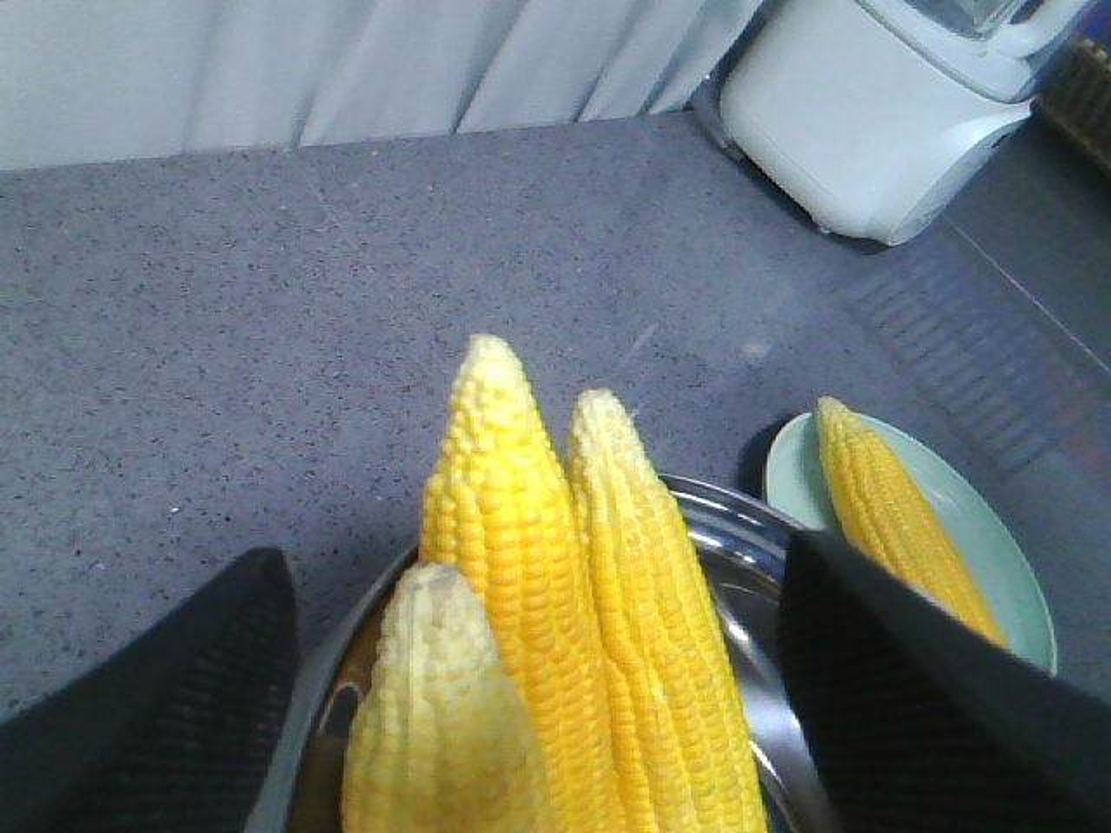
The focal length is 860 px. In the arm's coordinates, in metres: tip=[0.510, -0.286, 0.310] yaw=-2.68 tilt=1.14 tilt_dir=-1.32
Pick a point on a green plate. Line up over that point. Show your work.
Green plate: at (795, 493)
Where the gripper would land: (392, 735)
Offset right in the picture ≈ 0.285 m
Offset up in the picture ≈ 0.234 m
Picture right, in the arm's axes = (cos(yaw), sin(yaw)) = (cos(-2.68), sin(-2.68)) = (-0.895, -0.445)
Picture up, in the arm's axes = (-sin(yaw), cos(yaw)) = (0.445, -0.895)
Move = offset right × picture right + offset up × picture up = 0.285 × (-0.895, -0.445) + 0.234 × (0.445, -0.895) = (-0.151, -0.336) m
New position = tip + move = (0.510, -0.286) + (-0.151, -0.336) = (0.359, -0.622) m
Distance to move = √((-0.151)² + (-0.336)²) = 0.368 m
Lined up before the move (within 0.02 m)? 0.368 ≥ 0.02, so no
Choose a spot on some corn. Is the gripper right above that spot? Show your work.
Corn: at (681, 729)
Where the gripper would land: (392, 735)
Offset right in the picture ≈ 0.099 m
Offset up in the picture ≈ 0.030 m
Picture right, in the arm's axes = (cos(yaw), sin(yaw)) = (cos(-2.68), sin(-2.68)) = (-0.895, -0.445)
Picture up, in the arm's axes = (-sin(yaw), cos(yaw)) = (0.445, -0.895)
Move = offset right × picture right + offset up × picture up = 0.099 × (-0.895, -0.445) + 0.030 × (0.445, -0.895) = (-0.075, -0.071) m
New position = tip + move = (0.510, -0.286) + (-0.075, -0.071) = (0.435, -0.357) m
Distance to move = √((-0.075)² + (-0.071)²) = 0.103 m
Lined up (within 0.02 m)? 0.103 ≥ 0.02, so no
